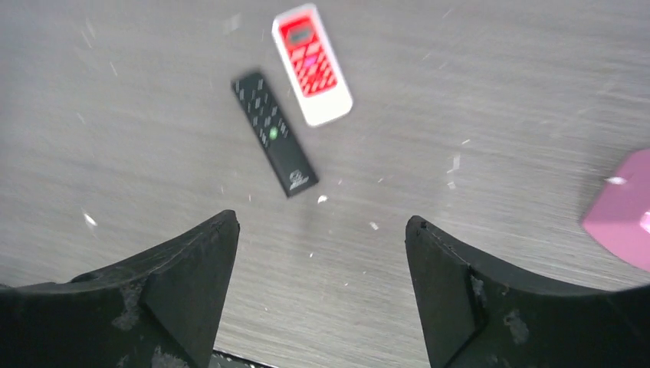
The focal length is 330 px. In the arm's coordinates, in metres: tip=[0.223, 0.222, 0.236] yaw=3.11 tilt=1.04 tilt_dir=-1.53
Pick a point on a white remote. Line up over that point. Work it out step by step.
White remote: at (312, 64)
Going straight down, the gripper lands at: (348, 230)
Offset right in the picture ~ -0.038 m
Offset up in the picture ~ 0.183 m
Picture right, in the arm's axes = (cos(yaw), sin(yaw)) = (cos(3.11), sin(3.11)) = (-1.000, 0.032)
Picture up, in the arm's axes = (-sin(yaw), cos(yaw)) = (-0.032, -1.000)
Move = offset right * picture right + offset up * picture up = -0.038 * (-1.000, 0.032) + 0.183 * (-0.032, -1.000) = (0.032, -0.184) m
New position = tip + move = (0.223, 0.222) + (0.032, -0.184) = (0.255, 0.038) m
Distance to move = sqrt(0.032**2 + (-0.184)**2) = 0.187 m
Lined up before moving (within 0.02 m)? 0.187 >= 0.02, so no
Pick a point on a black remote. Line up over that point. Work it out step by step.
Black remote: at (275, 134)
Going straight down, the gripper lands at: (348, 230)
Offset right in the picture ~ -0.079 m
Offset up in the picture ~ 0.106 m
Picture right, in the arm's axes = (cos(yaw), sin(yaw)) = (cos(3.11), sin(3.11)) = (-1.000, 0.032)
Picture up, in the arm's axes = (-sin(yaw), cos(yaw)) = (-0.032, -1.000)
Move = offset right * picture right + offset up * picture up = -0.079 * (-1.000, 0.032) + 0.106 * (-0.032, -1.000) = (0.076, -0.109) m
New position = tip + move = (0.223, 0.222) + (0.076, -0.109) = (0.299, 0.113) m
Distance to move = sqrt(0.076**2 + (-0.109)**2) = 0.133 m
Lined up before moving (within 0.02 m)? 0.133 >= 0.02, so no
